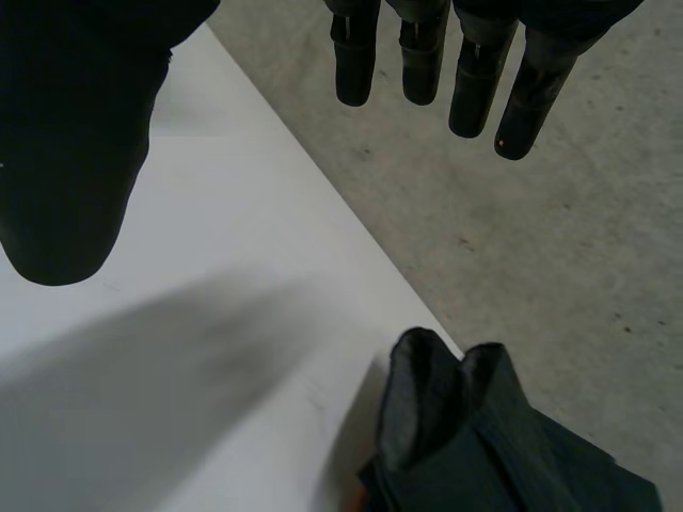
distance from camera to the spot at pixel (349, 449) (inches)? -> 11.9
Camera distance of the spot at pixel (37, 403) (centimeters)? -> 17.3
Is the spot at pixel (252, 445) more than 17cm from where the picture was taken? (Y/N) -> Y.
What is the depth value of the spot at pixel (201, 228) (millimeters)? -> 332
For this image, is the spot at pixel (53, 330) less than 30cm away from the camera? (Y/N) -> Y.
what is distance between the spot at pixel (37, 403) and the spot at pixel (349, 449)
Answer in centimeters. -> 20.2
